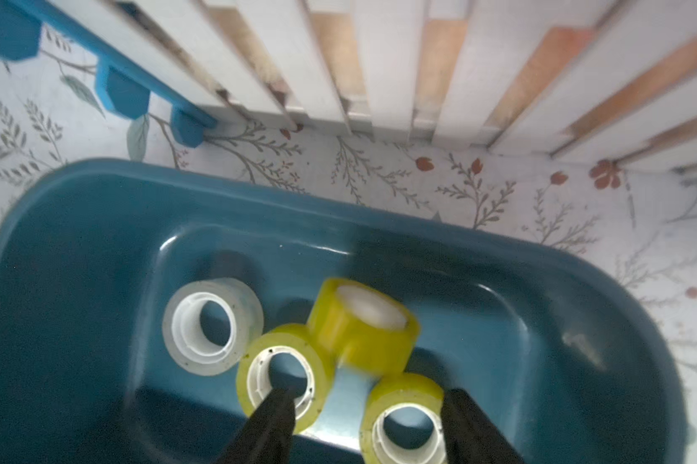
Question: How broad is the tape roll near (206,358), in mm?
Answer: About 46mm

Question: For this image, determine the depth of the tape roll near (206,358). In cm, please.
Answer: About 14.8cm

